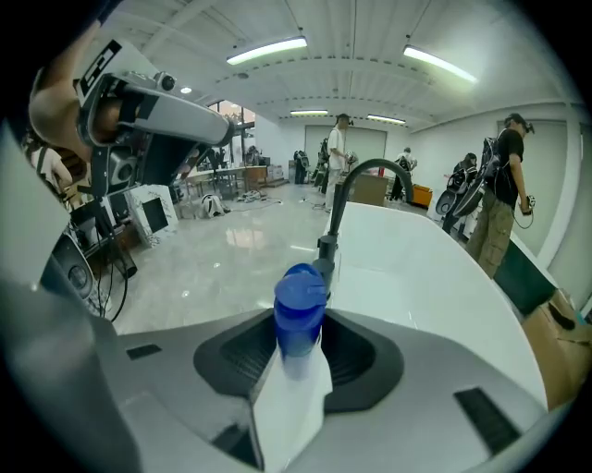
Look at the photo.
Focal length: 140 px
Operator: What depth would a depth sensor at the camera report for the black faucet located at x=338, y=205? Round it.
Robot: 0.4m.
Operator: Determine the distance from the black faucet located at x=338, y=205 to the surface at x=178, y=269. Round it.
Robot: 1.6m.
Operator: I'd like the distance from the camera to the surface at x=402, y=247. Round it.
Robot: 0.9m.
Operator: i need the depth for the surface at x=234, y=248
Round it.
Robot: 1.5m.
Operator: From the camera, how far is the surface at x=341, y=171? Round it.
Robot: 2.1m.
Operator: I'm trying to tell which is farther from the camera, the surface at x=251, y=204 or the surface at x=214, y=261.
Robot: The surface at x=251, y=204.
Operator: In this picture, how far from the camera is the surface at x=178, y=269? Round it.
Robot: 1.2m.
